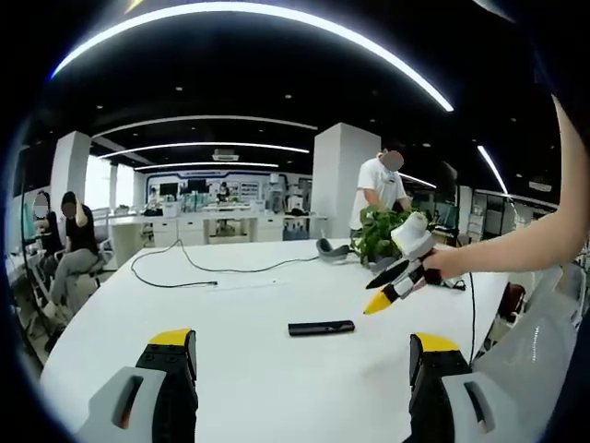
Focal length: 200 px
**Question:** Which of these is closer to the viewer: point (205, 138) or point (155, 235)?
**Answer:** point (155, 235)

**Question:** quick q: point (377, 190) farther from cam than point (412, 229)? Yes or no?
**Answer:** yes

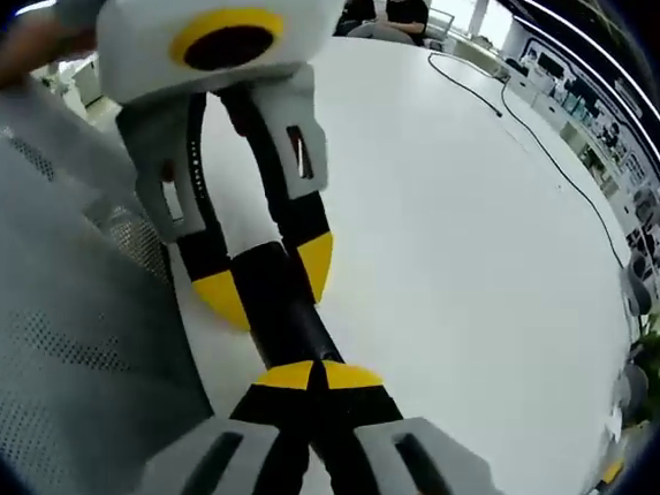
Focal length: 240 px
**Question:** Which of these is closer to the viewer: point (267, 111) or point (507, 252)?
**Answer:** point (267, 111)

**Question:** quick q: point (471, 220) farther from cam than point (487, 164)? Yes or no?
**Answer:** no

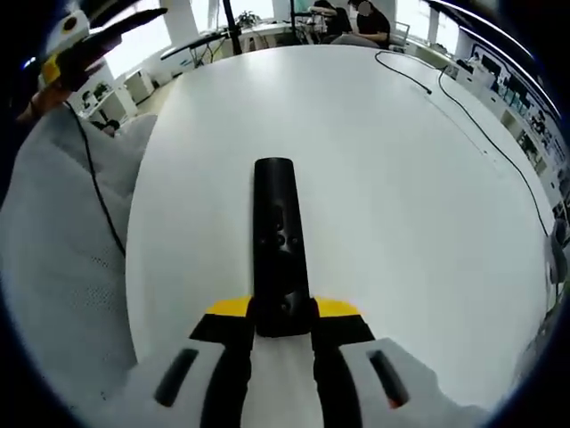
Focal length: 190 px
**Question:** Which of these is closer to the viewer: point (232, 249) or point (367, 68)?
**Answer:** point (232, 249)

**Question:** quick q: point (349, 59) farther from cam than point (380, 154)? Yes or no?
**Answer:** yes

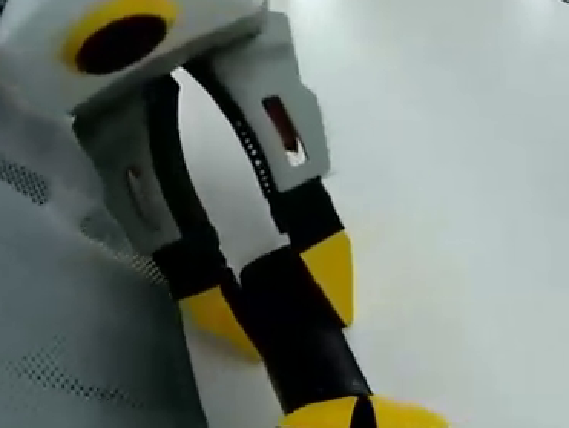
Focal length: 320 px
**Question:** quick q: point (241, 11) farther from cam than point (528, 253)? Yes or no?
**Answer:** no

